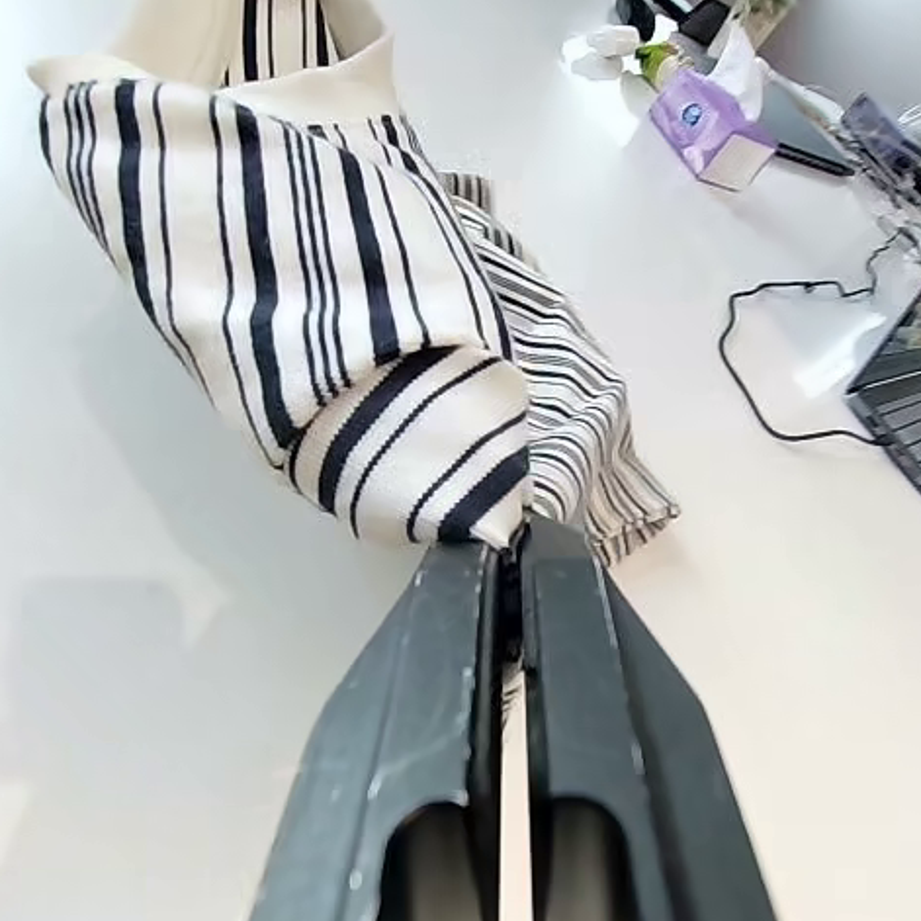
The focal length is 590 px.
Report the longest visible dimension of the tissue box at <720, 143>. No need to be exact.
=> Maybe 142 mm.
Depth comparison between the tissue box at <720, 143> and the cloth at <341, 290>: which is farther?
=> The tissue box is further.
